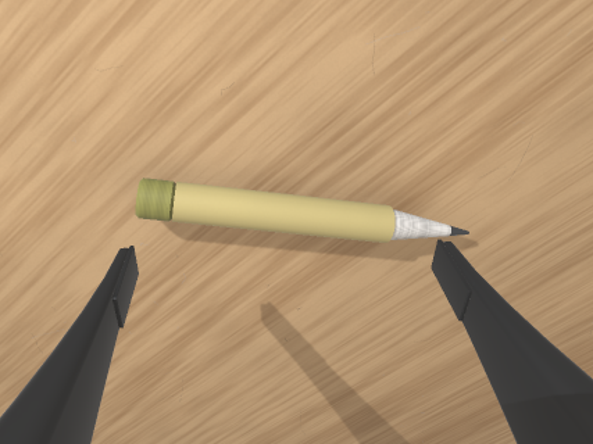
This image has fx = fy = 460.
Operator: Please compute the straight-line distance between the marker at pixel <281, 212> and the spot at <146, 225>. In cm, please. Round it.
Robot: 5 centimetres
Operator: Work out which of the spot at <493, 430> and the spot at <65, 63> is closer to the camera.
Robot: the spot at <65, 63>
Operator: how far apart the spot at <360, 75> and the spot at <335, 204>
In cm, please. Round it.
Robot: 4 centimetres
Operator: Where along the depth axis is the marker at pixel <281, 212>, counting from the camera? In cm, please. Round it.
Robot: 15 centimetres
Operator: Work out how far the spot at <146, 225> is from the camera's viewpoint. In cm, please. Round it.
Robot: 16 centimetres
